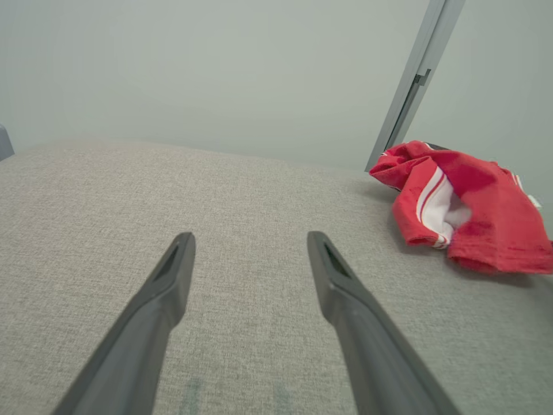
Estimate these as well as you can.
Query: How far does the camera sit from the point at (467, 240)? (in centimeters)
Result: 26.0 centimeters
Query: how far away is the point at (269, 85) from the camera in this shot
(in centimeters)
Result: 64.7 centimeters
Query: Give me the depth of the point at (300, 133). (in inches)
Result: 28.0 inches
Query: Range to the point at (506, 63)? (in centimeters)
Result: 64.0 centimeters
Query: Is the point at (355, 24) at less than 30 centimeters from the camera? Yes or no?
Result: no
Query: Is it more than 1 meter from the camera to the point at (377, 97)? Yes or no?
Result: no
